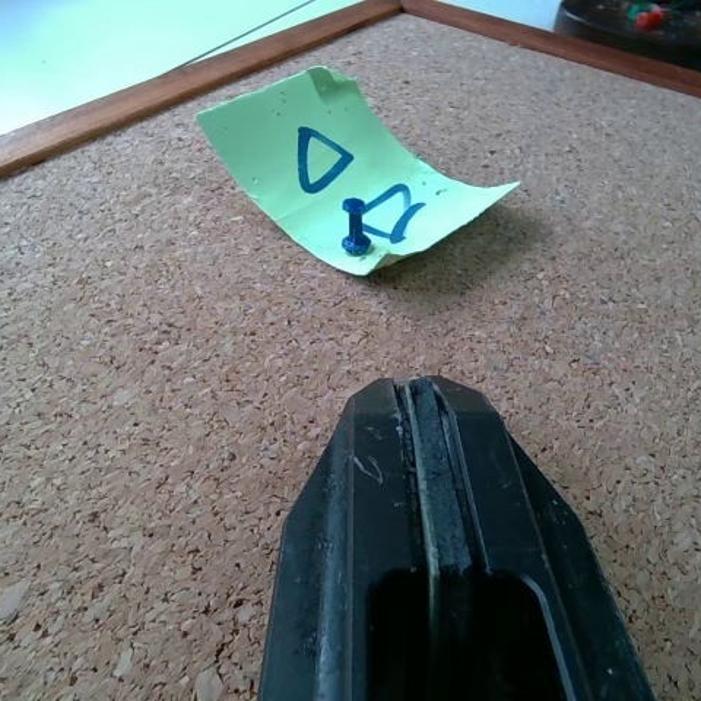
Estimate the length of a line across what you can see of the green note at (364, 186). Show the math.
Real size: about 6.9 cm
Edges: (228, 100), (444, 237)
Size in the image = sqrt((444 - 228)^2 + (237 - 100)^2) = 256 px
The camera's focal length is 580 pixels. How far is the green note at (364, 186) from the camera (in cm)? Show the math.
Depth = focal length * real size / size in the image = 580 * 6.9 / 256 = 15.6 cm
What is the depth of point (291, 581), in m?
0.06
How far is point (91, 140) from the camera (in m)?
0.18
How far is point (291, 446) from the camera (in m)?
0.11
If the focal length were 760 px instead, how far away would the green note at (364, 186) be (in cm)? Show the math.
Depth = focal length * real size / size in the image = 760 * 6.9 / 256 = 20.5 cm
